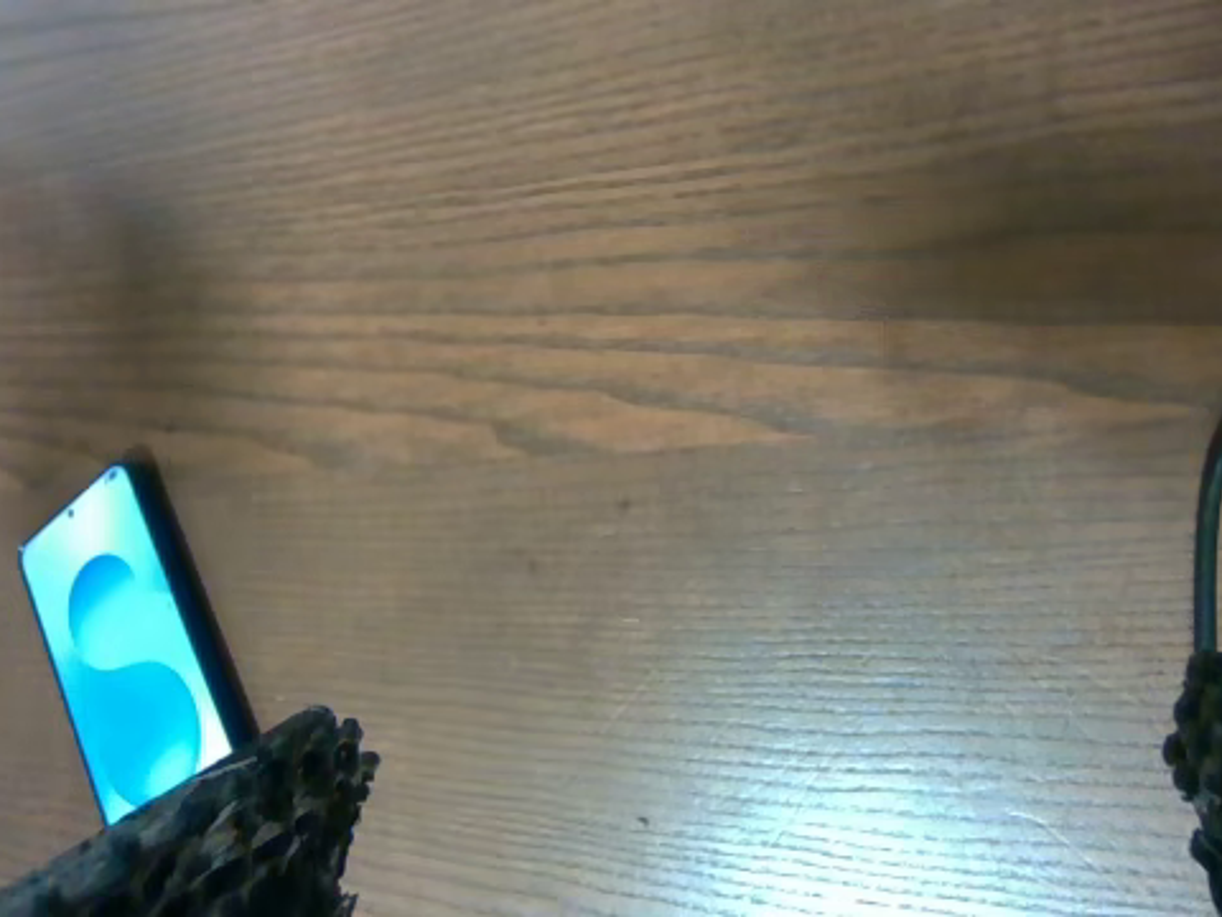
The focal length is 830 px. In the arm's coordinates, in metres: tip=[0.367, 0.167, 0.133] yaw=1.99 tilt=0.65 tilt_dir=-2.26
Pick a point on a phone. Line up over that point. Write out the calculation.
Phone: pixel (148, 686)
Spot straight below the gripper: (901, 653)
Error right in the picture ≈ -0.277 m
Error up in the picture ≈ -0.021 m
Picture right, in the arm's axes = (cos(yaw), sin(yaw)) = (cos(1.99), sin(1.99)) = (-0.407, 0.913)
Picture up, in the arm's axes = (-sin(yaw), cos(yaw)) = (-0.913, -0.407)
Move = error right × picture right + error up × picture up = -0.277 × (-0.407, 0.913) + (-0.021) × (-0.913, -0.407) = (0.132, -0.244) m
New position = tip + move = (0.367, 0.167) + (0.132, -0.244) = (0.499, -0.077) m
Distance to move = √(0.132² + (-0.244)²) = 0.277 m
Lined up already (within 0.02 m)? 0.277 ≥ 0.02, so no
